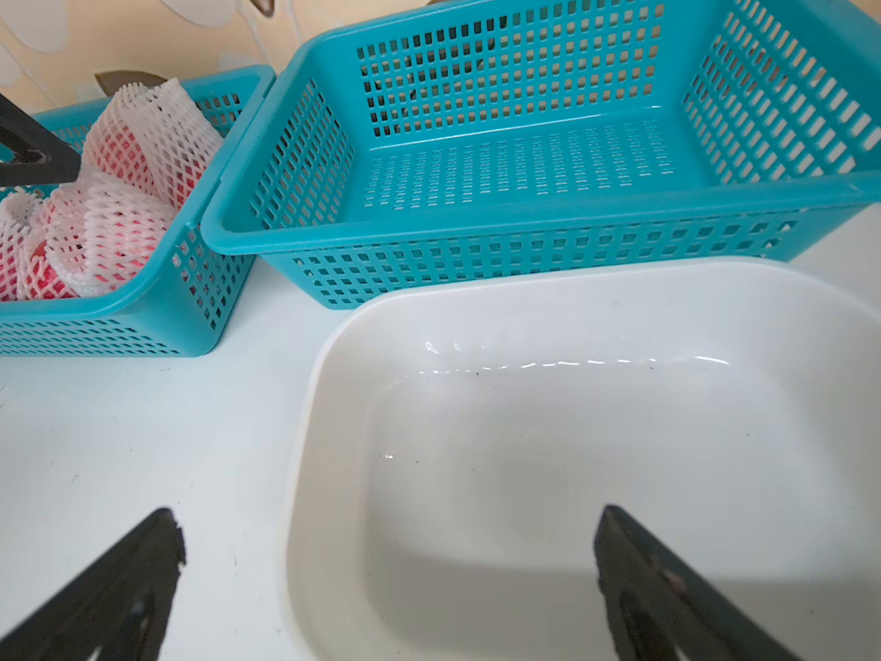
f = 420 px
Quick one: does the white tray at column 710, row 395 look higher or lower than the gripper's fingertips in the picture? higher
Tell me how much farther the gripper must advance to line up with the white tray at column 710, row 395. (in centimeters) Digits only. 11.2
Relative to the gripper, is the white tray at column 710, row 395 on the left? nope
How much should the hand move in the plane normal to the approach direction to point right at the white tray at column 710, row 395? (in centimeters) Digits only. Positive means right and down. 17.2, 5.2
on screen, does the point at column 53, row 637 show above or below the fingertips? below
